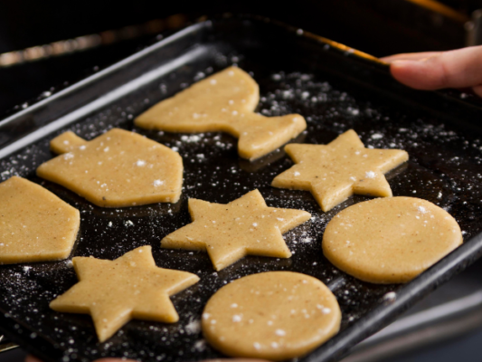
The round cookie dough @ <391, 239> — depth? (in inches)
Looks like 20.8 in.
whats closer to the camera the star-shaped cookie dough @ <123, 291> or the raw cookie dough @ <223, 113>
The nearer one is the star-shaped cookie dough.
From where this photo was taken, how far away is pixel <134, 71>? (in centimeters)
It's roughly 68.4 cm from the lens.
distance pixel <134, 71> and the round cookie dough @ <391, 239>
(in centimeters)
Around 23.7 cm.
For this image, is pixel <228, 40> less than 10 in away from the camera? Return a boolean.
false
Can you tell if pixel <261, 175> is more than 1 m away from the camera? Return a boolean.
false
